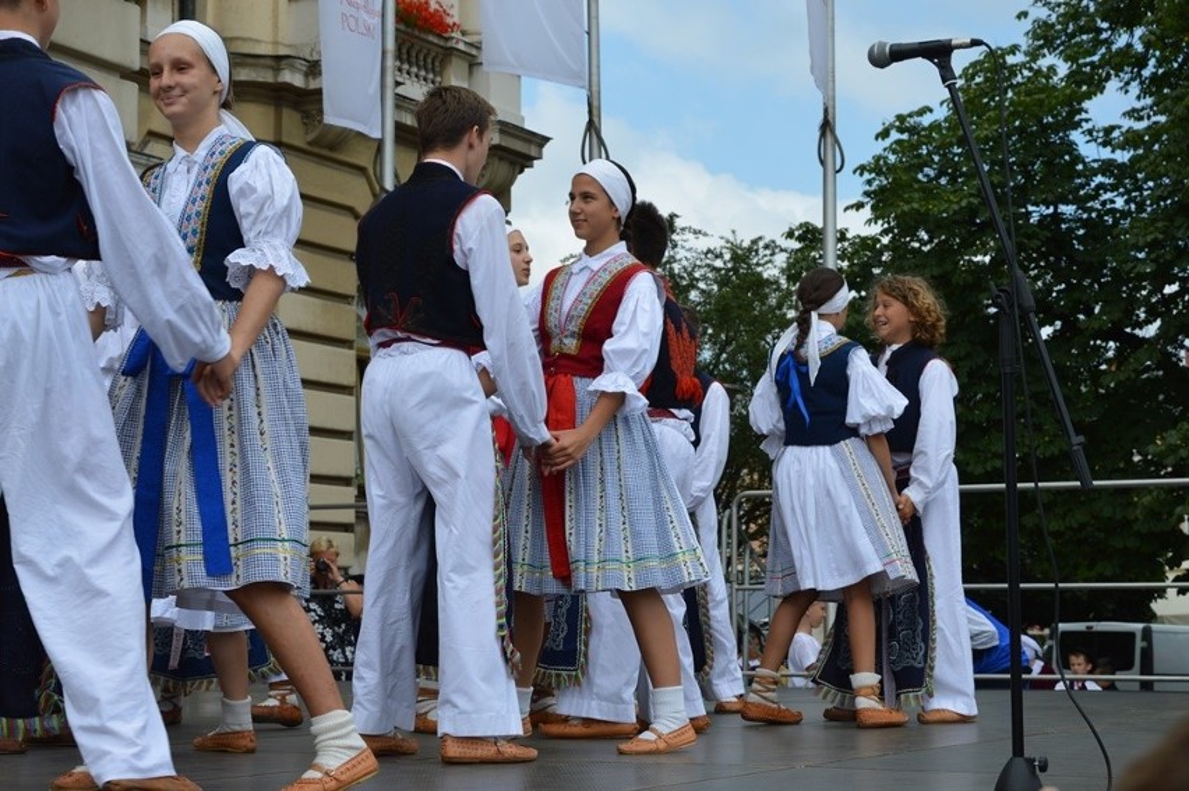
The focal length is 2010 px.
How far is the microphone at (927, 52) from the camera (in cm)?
582.4
